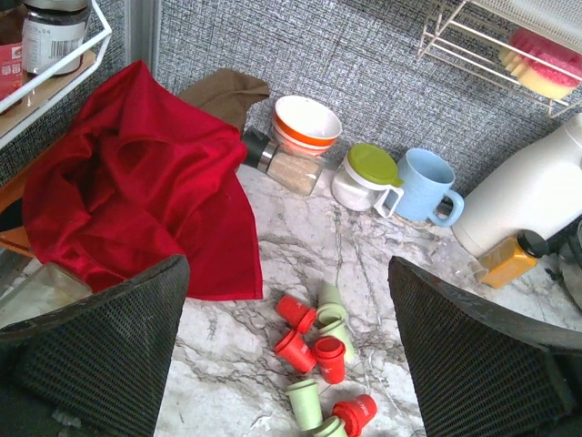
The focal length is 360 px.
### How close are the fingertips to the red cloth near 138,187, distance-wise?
approx. 30 cm

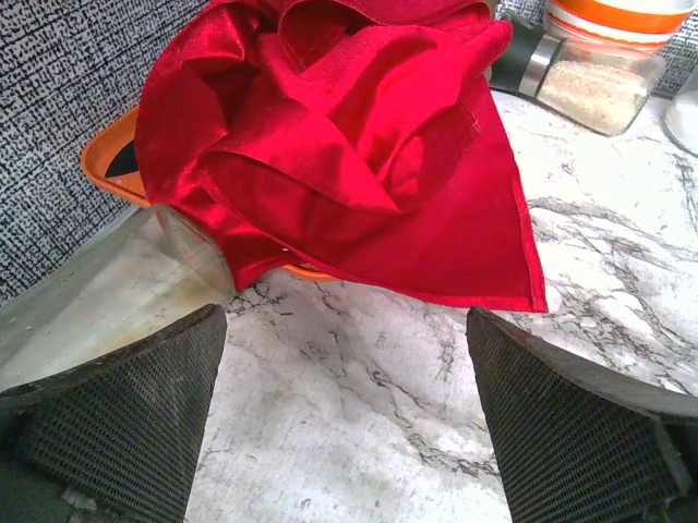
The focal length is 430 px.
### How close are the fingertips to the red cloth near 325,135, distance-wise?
approx. 12 cm

